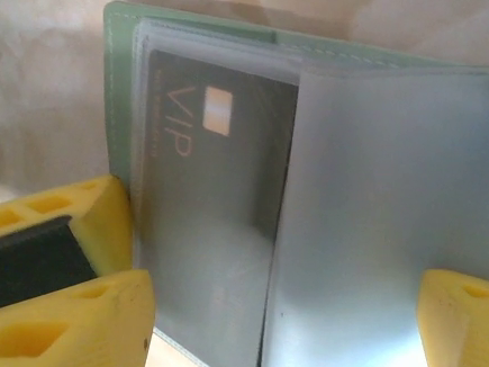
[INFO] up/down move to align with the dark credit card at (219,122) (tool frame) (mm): 26 up
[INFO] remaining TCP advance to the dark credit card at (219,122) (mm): 29
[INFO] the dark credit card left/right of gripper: left
